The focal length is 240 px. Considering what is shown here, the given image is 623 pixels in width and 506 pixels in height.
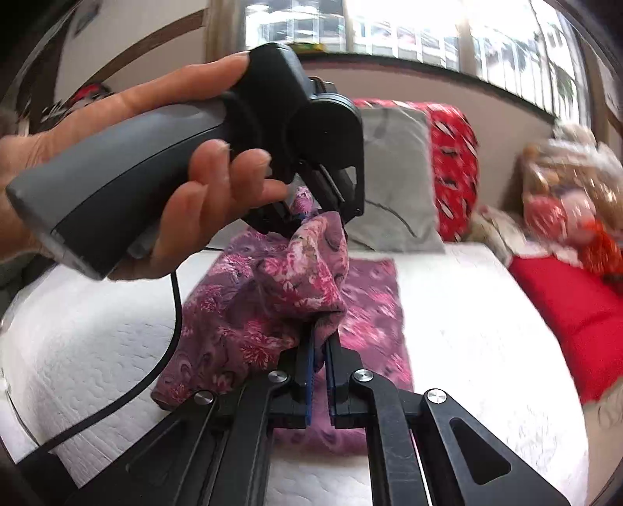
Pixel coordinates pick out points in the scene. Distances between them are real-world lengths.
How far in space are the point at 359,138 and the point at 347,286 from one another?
19.0 centimetres

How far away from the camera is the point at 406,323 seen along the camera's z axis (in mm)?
252

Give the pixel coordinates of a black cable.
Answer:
[173,343]

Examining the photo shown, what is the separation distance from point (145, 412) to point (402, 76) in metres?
0.94

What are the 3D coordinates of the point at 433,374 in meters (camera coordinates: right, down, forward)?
(0.113, 0.103, 0.191)

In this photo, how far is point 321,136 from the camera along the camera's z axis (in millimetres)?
112

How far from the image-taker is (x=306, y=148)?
117mm

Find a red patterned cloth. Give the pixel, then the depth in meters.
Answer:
(453,155), 0.422 meters

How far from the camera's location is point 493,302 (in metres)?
0.27

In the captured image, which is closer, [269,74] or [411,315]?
[269,74]

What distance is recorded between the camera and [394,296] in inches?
10.50

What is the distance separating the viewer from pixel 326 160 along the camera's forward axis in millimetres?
125

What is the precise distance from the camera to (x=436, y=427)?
5.0 centimetres

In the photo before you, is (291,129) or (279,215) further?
(279,215)

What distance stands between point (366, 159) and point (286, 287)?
1.082 feet

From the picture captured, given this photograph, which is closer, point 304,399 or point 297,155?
point 304,399

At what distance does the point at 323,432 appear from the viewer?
0.424 feet

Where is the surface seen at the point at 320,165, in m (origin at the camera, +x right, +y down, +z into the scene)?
(0.003, -0.061, 0.135)

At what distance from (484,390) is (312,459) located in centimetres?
16.7
